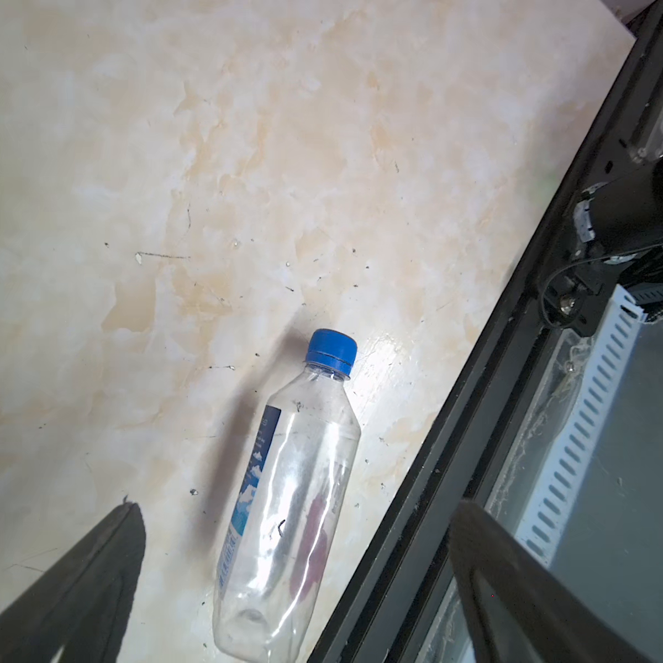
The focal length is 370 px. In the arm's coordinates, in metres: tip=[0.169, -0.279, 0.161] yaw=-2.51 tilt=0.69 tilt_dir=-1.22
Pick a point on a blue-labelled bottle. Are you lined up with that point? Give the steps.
Blue-labelled bottle: pixel (289, 505)
Where the gripper would land if lowered vertically: (236, 448)
Error right in the image ≈ 0.022 m
Error up in the image ≈ -0.020 m
Image right, in the arm's axes = (cos(yaw), sin(yaw)) = (cos(-2.51), sin(-2.51)) = (-0.807, -0.590)
Image up, in the arm's axes = (-sin(yaw), cos(yaw)) = (0.590, -0.807)
Move = error right * image right + error up * image up = 0.022 * (-0.807, -0.590) + (-0.020) * (0.590, -0.807) = (-0.030, 0.003) m
Target = tip + move = (0.169, -0.279) + (-0.030, 0.003) = (0.139, -0.276) m
Length of the move = sqrt((-0.030)^2 + 0.003^2) = 0.030 m
Lined up (within 0.02 m)? 0.030 >= 0.02, so no
